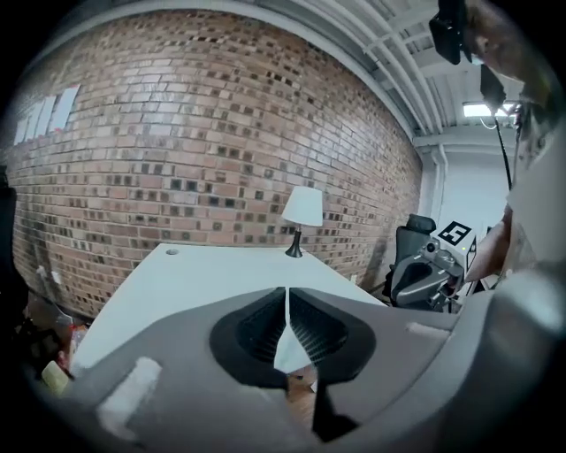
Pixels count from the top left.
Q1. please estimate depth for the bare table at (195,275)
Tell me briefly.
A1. Looks like 14.5 in.

